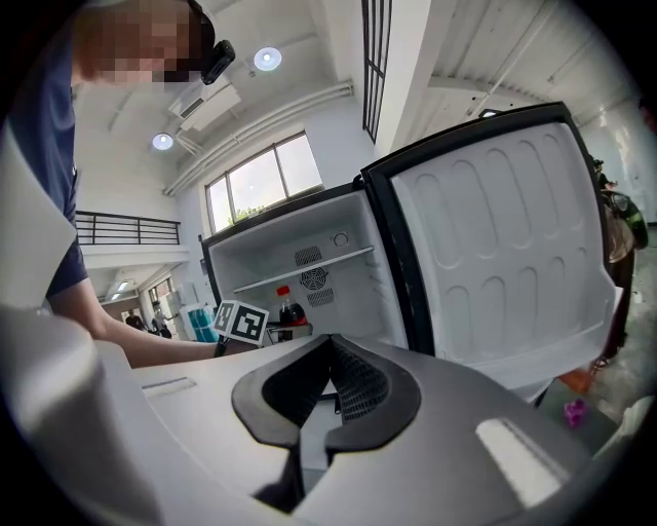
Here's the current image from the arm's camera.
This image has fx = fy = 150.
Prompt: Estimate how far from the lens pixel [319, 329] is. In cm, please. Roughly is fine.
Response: 50 cm

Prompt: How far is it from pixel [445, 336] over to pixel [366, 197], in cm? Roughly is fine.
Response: 29 cm

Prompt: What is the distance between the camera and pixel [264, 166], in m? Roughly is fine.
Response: 3.60 m

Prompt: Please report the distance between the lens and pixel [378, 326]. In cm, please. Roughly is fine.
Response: 48 cm

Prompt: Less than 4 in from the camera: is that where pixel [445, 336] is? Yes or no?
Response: no

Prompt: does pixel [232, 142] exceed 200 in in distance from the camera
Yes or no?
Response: no

